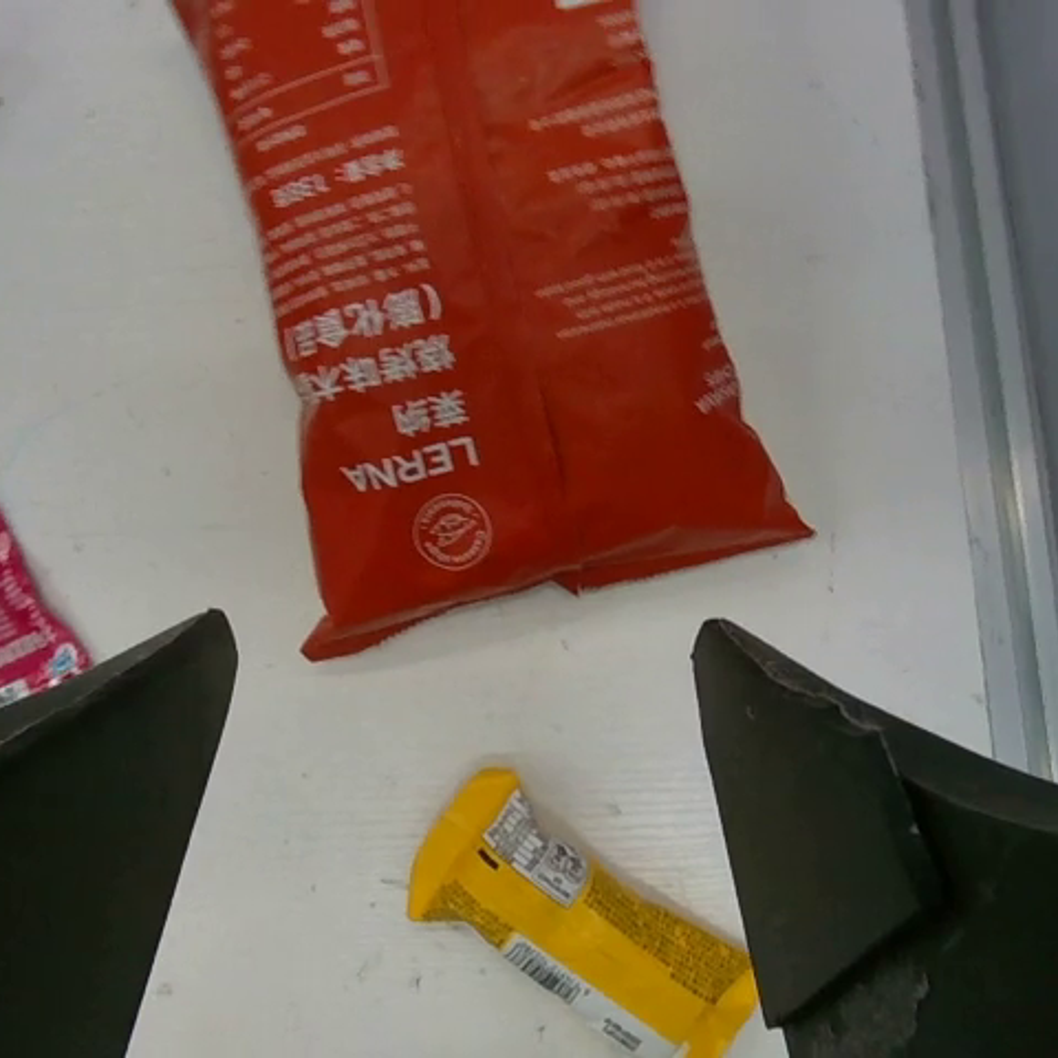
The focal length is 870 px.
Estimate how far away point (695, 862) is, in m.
0.330
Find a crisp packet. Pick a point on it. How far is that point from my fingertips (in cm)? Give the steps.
Where the fingertips would meet: at (462, 638), depth ≈ 14.9 cm
Crisp packet: at (499, 289), depth ≈ 26.5 cm
Forward = object depth - fingertip depth = 26.5 - 14.9 = 11.6 cm
Right of the fingertips ≈ 0.6 cm
Down from the fingertips ≈ -9.4 cm
Total distance = √(forward² + right² + down²) = √(11.6² + 0.6² + (-9.4)²) = 14.9 cm
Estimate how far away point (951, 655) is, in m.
0.331
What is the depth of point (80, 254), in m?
0.362
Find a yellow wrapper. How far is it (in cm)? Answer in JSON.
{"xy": [587, 913], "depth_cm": 30.2}
